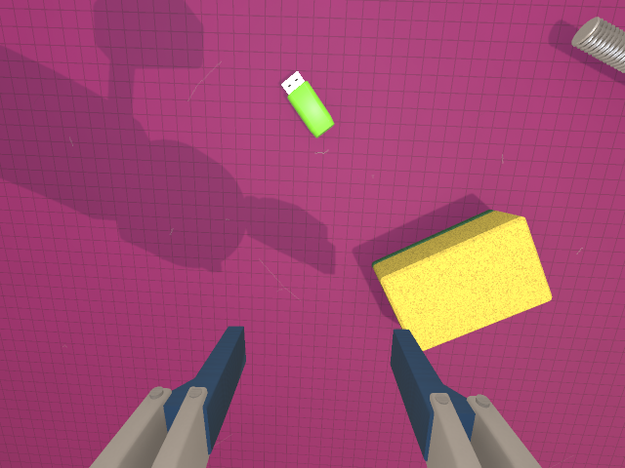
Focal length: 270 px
### Depth-wise, the plug at [308, 104] or point [104, 403]: which comes first?
The plug at [308, 104].

### Depth-wise, point [58, 223] or the sponge at [464, 278]: which comes first?
The sponge at [464, 278].

### Depth-wise, point [411, 69] or point [108, 340]: which comes first?
Point [411, 69].

### What's the depth of point [122, 241] in this frame? Round it.
9 in.

### In this picture, how far from the camera is point [294, 301]? Round it.
9 in.

### Determine the distance from the sponge at [464, 278] to the plug at [308, 104]. Round it.
6 in.

### What distance separates point [377, 144] from the camera? Round it.
8 in.

### Please estimate how far point [411, 69] lies from point [122, 241]. Round it.
10 in.

